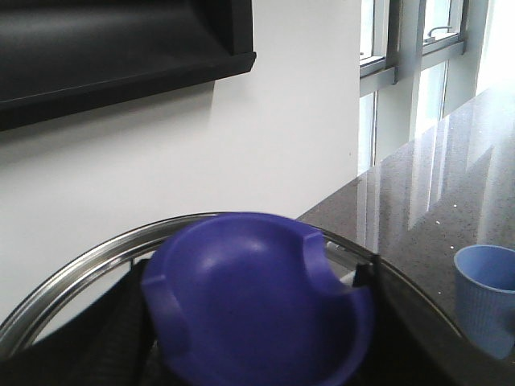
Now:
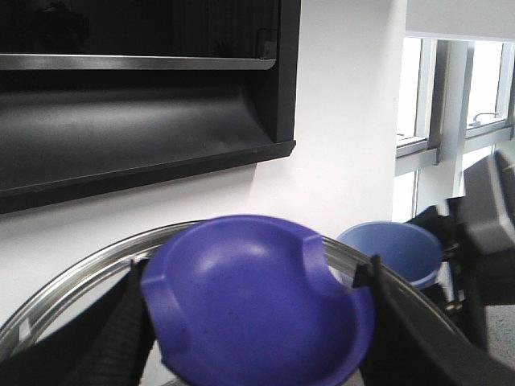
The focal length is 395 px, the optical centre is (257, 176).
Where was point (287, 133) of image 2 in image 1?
[246, 42]
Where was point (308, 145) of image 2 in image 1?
[269, 62]
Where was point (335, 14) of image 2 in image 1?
out of view
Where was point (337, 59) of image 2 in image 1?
out of view
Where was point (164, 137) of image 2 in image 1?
[99, 52]
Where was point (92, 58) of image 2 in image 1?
out of view
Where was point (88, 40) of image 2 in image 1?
out of view
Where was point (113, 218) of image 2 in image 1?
[53, 155]
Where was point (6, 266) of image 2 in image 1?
out of view
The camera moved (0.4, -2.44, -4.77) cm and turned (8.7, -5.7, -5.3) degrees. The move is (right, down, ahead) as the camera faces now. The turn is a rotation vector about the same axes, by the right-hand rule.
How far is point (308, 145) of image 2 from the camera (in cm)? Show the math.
Match in image 1: (269, 62)
Lens distortion: small
Corrected for the turn = (269, 62) rotated by (-8.7, 5.7, 5.3) degrees = (315, 127)
Shift in y = 127 - 145 = -18 px
Pixels from centre = 127 - 176 = -49 px
Depth = (focal length * move down - pixels from centre * move ahead) / shift = (395 * (-2.44) - (-49) * (-4.77)) / (-18) = (-963.8 - 233.73) / (-18) = -1197.53 / (-18) = 66.5 cm
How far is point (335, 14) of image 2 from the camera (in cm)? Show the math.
Match in image 1: out of view, so can't triangulate
Depth ~ 63.3 cm
